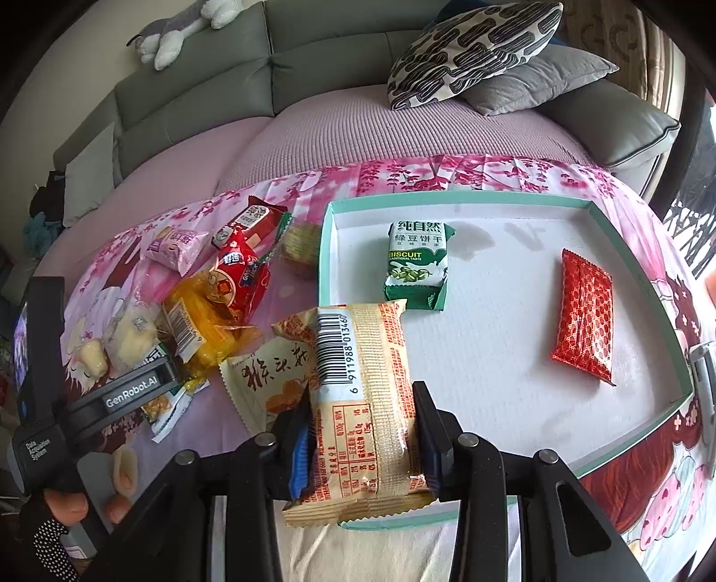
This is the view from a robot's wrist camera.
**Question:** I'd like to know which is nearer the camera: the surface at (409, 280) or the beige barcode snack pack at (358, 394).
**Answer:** The beige barcode snack pack at (358, 394)

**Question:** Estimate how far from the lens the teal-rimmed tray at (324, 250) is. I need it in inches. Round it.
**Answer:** Roughly 8 in

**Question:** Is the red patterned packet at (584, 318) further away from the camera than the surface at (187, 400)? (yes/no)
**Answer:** No

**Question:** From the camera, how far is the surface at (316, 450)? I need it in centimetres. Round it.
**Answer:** Roughly 8 cm

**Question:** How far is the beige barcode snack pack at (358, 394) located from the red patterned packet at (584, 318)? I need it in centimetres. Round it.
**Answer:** Roughly 18 cm

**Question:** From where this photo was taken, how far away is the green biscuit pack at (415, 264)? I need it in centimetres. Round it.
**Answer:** Roughly 18 cm

